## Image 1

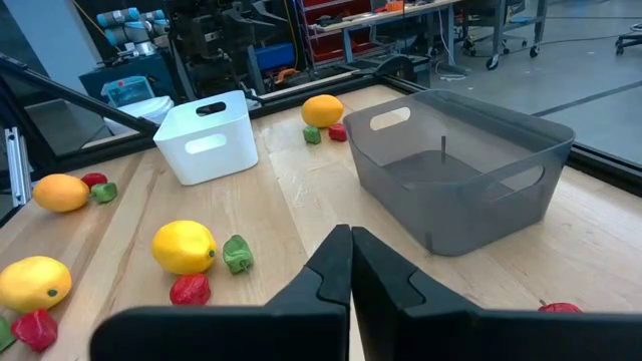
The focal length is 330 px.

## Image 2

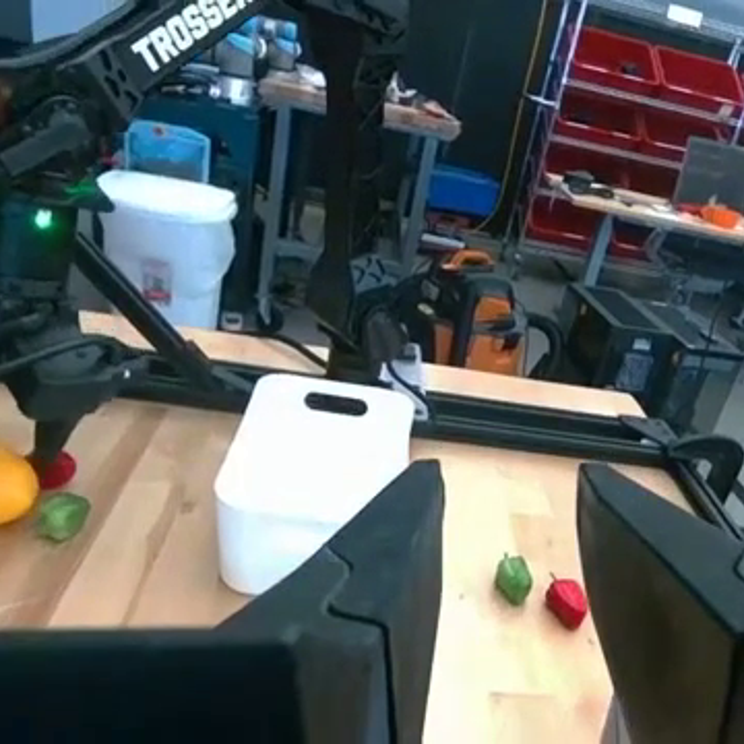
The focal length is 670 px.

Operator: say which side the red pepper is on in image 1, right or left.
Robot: left
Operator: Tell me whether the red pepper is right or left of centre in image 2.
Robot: right
